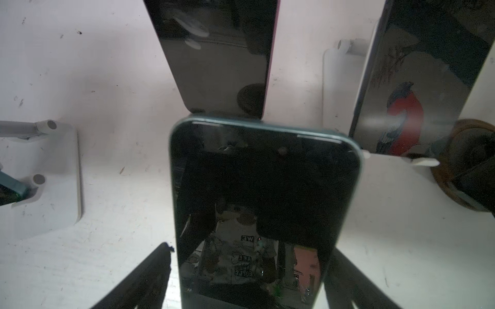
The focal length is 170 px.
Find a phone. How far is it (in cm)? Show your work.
Position in the image: (263, 181)
Endpoints: (174, 211), (346, 211)
Apparent size = 346 - 174 = 172 px
Physical size: about 7.1 cm
Distance = focal length * physical size / apparent size = 170 * 7.1 / 172 = 7.0 cm
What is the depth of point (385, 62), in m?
0.12
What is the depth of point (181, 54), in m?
0.11
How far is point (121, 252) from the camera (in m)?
0.18
